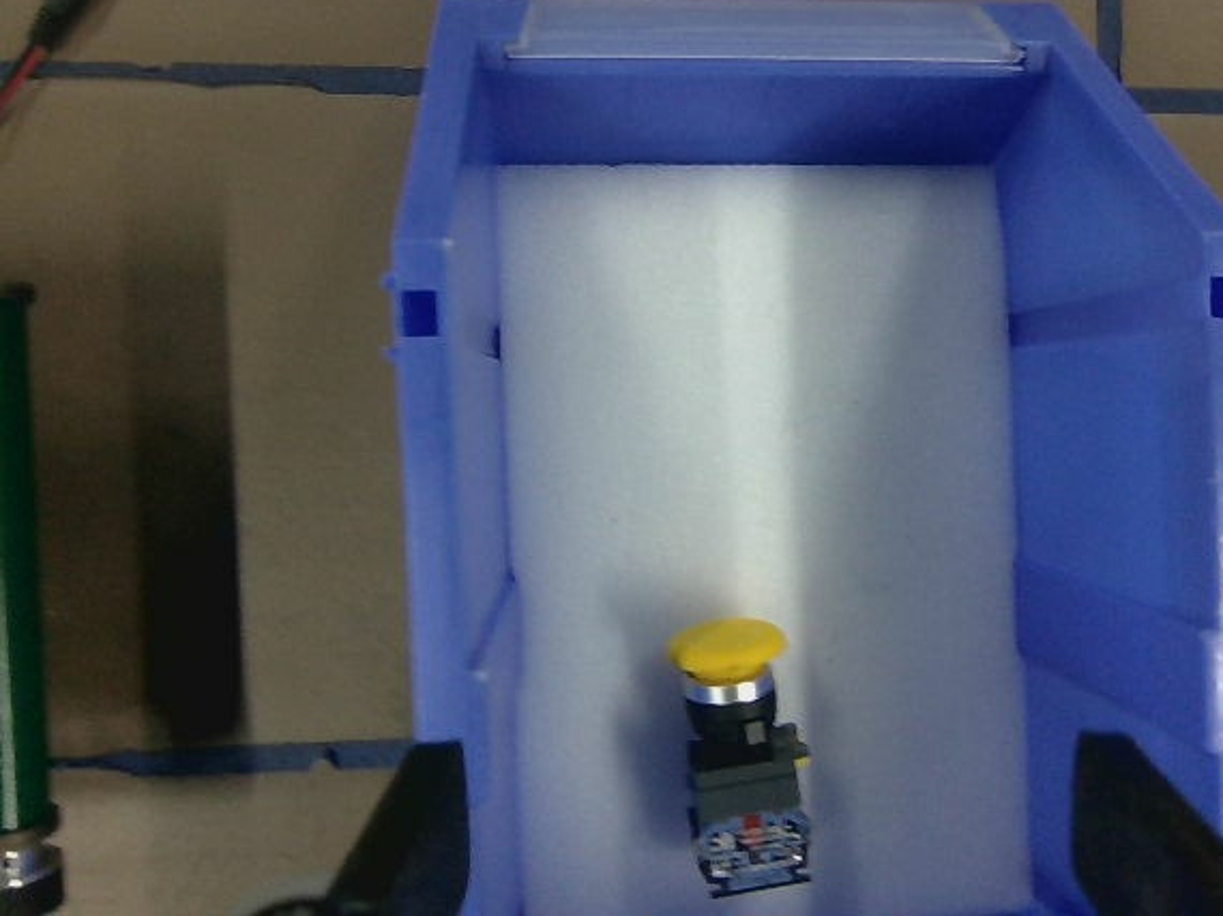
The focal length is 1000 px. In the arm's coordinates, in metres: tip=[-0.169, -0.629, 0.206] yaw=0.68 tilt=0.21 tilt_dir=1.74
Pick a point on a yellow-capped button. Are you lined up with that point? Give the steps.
Yellow-capped button: at (734, 745)
Going straight down, the gripper lands at: (675, 611)
Gap right in the image ≈ 0.015 m
Gap up in the image ≈ -0.037 m
Image right, in the arm's axes = (cos(yaw), sin(yaw)) = (cos(0.68), sin(0.68)) = (0.778, 0.629)
Image up, in the arm's axes = (-sin(yaw), cos(yaw)) = (-0.629, 0.778)
Move = gap right × image right + gap up × image up = 0.015 × (0.778, 0.629) + (-0.037) × (-0.629, 0.778) = (0.035, -0.019) m
New position = tip + move = (-0.169, -0.629) + (0.035, -0.019) = (-0.134, -0.648) m
Length of the move = √(0.035² + (-0.019)²) = 0.040 m
Lined up (within 0.02 m)? 0.040 ≥ 0.02, so no
